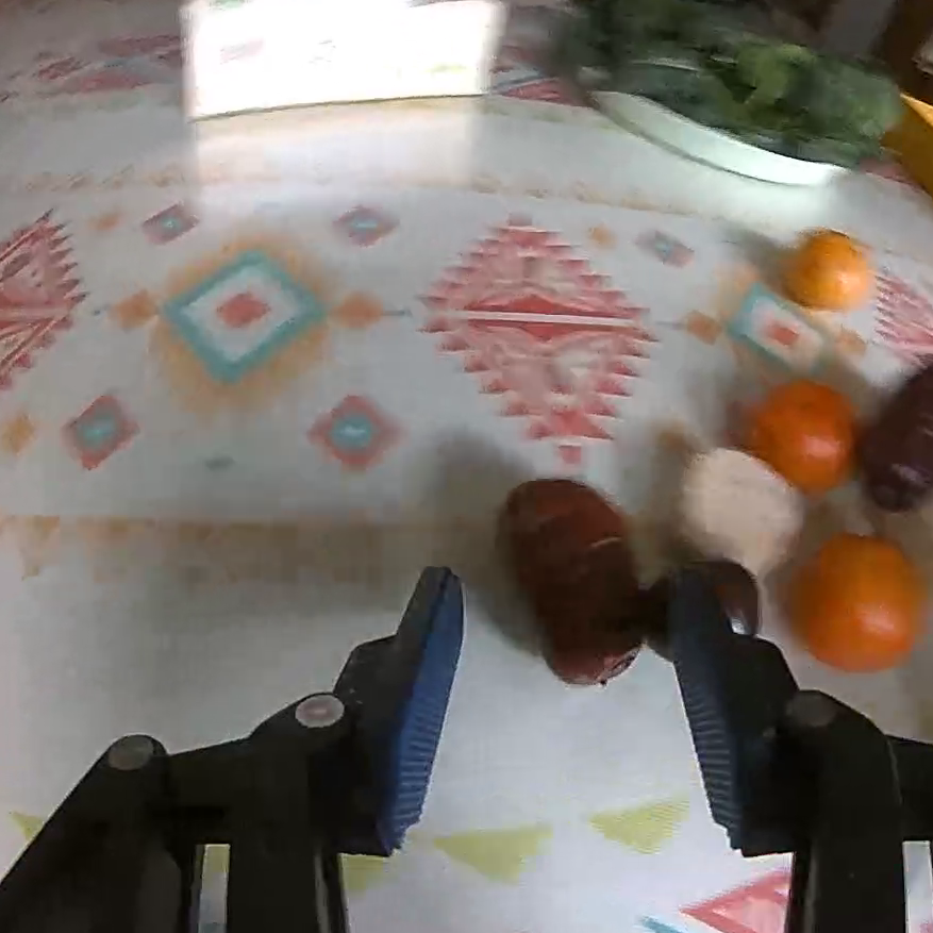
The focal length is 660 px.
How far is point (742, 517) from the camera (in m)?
0.149
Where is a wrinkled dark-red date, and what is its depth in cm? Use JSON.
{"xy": [576, 577], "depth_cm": 11.5}
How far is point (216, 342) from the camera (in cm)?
16.3
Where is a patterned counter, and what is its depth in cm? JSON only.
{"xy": [251, 337], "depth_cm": 16.8}
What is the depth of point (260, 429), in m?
0.151
